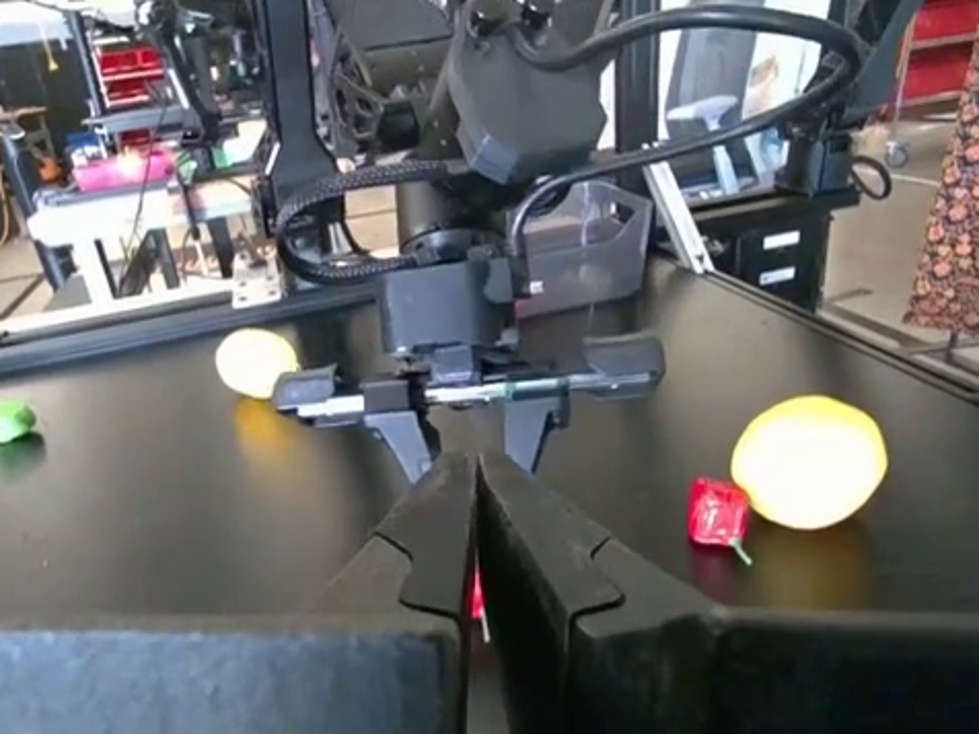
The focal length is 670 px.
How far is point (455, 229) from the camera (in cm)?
29.8
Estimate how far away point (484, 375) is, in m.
0.300
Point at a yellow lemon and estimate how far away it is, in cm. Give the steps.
Position in the image: (809, 453)
Endpoints: (752, 502), (870, 418)
Apparent span = √((870 − 752)² + (502 − 418)²) = 145 px
True span ≈ 6.4 cm
Distance from the camera = focal length × true span ÷ apparent span = 670 × 6.4 ÷ 145 = 29.6 cm
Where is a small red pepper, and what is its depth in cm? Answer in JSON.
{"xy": [716, 504], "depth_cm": 30.5}
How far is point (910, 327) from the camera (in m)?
2.022
